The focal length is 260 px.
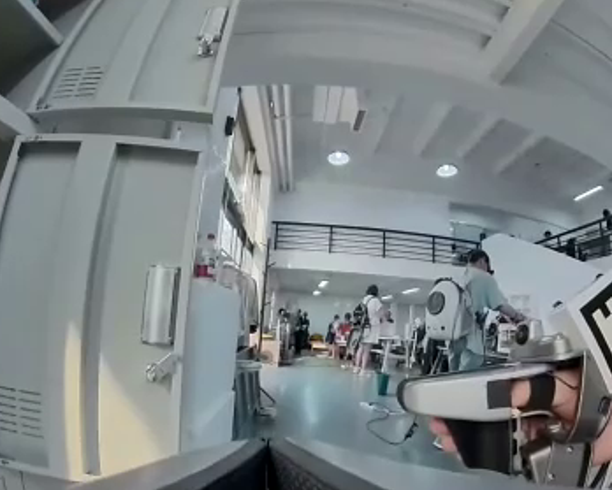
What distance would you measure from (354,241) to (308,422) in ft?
13.923

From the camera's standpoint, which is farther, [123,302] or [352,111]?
[352,111]

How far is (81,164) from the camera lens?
0.291 metres

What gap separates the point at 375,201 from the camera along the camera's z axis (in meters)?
6.235

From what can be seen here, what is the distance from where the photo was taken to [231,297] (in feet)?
3.943

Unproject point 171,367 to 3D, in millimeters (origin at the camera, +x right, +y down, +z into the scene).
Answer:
(-161, 144, 268)

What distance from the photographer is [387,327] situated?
182.06 inches

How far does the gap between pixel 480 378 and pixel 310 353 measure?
5212 millimetres

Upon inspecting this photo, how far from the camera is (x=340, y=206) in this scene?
6.083 m

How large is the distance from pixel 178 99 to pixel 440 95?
1.931m

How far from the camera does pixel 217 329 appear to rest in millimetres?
1011

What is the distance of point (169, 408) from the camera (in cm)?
25.4

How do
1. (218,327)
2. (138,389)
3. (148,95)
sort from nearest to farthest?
(138,389)
(148,95)
(218,327)

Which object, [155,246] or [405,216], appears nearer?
[155,246]

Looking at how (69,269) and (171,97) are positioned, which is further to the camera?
(171,97)

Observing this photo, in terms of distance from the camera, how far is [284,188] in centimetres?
604.9

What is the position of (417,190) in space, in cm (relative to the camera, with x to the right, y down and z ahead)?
(264.2, -134.6, 641.4)

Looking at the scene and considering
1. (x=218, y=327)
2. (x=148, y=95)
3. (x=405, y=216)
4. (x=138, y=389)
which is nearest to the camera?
(x=138, y=389)

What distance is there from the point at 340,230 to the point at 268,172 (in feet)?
6.599

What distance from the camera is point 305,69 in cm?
157.4

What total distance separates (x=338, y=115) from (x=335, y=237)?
8.257 ft

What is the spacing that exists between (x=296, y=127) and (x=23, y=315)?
20.512 ft

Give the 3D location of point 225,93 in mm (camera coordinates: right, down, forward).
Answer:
(-744, -1565, 2564)
